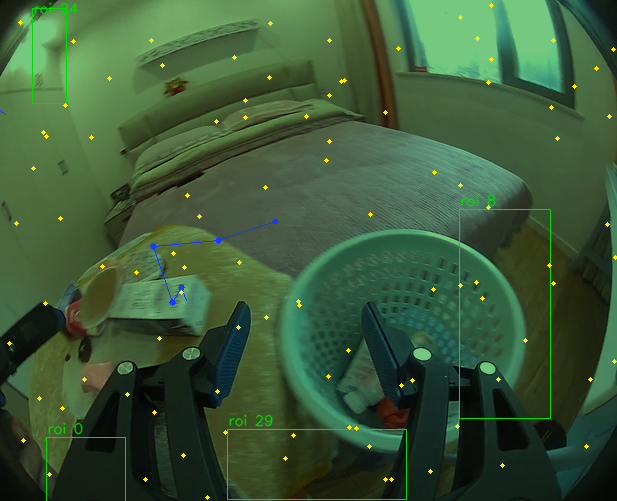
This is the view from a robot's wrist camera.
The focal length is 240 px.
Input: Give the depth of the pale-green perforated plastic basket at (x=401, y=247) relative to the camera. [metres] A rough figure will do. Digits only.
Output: 0.3
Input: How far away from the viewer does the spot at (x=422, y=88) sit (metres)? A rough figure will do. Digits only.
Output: 1.5
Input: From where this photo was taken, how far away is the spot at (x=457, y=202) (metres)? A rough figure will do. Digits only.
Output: 0.6
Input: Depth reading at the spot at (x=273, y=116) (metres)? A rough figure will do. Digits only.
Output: 1.5
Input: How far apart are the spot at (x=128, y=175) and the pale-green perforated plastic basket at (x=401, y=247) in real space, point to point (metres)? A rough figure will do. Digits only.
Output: 2.5
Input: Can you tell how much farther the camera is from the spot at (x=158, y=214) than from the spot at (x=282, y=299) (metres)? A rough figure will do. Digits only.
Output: 0.7
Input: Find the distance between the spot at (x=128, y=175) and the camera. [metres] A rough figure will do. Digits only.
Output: 1.8
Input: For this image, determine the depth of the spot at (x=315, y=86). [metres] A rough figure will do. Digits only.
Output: 2.0
